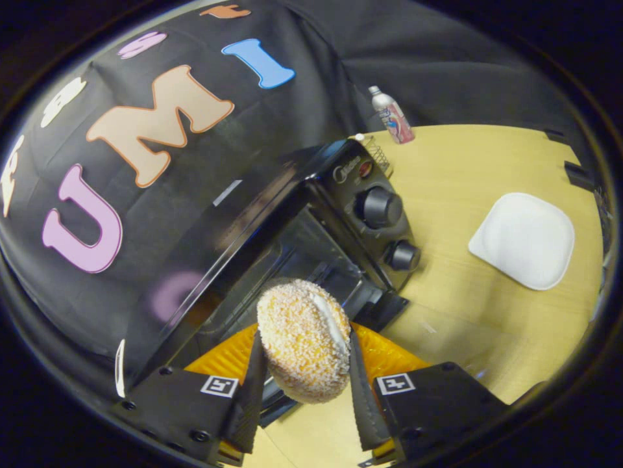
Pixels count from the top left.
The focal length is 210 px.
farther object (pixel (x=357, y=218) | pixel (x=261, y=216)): Pixel (x=357, y=218).
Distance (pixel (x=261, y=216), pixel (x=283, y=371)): 9.9 cm.
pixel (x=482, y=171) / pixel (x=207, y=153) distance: 64.5 cm.
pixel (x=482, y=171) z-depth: 28.1 cm.
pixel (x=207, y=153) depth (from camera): 49.4 cm.
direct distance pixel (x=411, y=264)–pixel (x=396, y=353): 11.9 cm.
